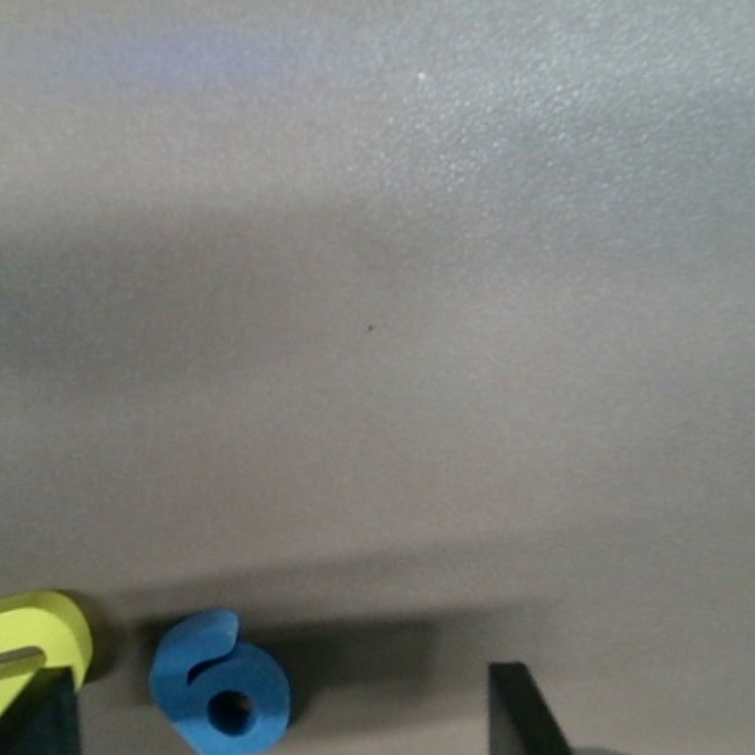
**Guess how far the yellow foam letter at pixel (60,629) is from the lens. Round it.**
15 centimetres

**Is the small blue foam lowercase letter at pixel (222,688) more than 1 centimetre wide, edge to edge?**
Yes

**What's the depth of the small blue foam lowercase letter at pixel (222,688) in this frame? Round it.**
16 centimetres

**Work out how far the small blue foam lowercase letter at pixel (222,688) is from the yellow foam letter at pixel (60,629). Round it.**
4 centimetres

